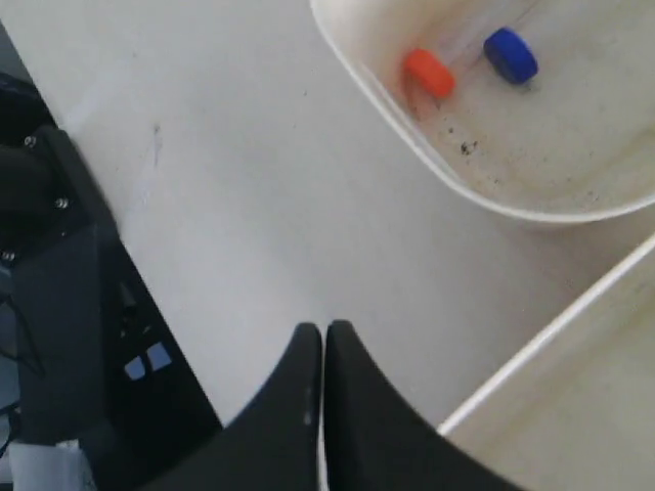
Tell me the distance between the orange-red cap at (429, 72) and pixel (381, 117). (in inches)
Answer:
1.8
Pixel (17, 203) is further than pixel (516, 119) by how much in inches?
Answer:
2.3
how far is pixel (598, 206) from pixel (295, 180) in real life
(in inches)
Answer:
7.6
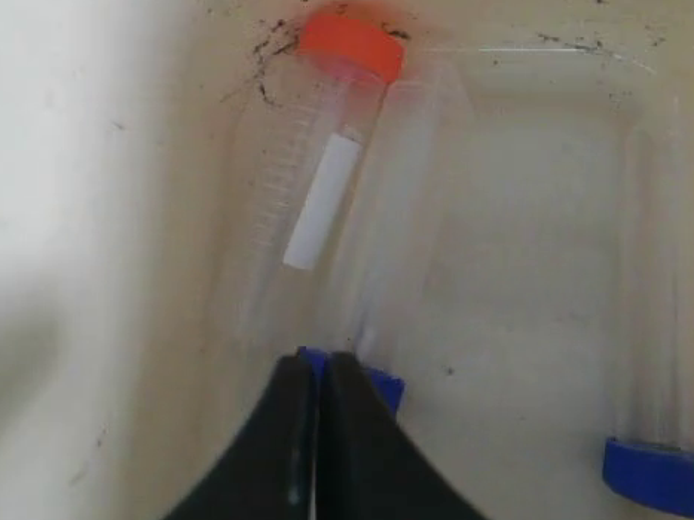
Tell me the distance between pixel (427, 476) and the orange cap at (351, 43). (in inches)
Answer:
6.6
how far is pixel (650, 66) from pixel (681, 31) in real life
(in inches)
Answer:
0.8
